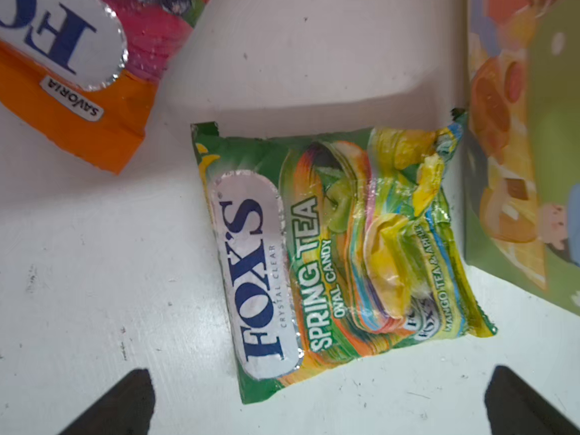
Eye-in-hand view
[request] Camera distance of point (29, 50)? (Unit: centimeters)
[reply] 13.1
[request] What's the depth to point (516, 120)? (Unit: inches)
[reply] 5.4
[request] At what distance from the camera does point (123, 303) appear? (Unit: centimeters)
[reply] 18.3
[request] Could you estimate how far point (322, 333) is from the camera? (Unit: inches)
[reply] 6.2
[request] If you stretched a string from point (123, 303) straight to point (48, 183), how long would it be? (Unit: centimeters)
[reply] 6.5
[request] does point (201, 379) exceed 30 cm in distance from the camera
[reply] no
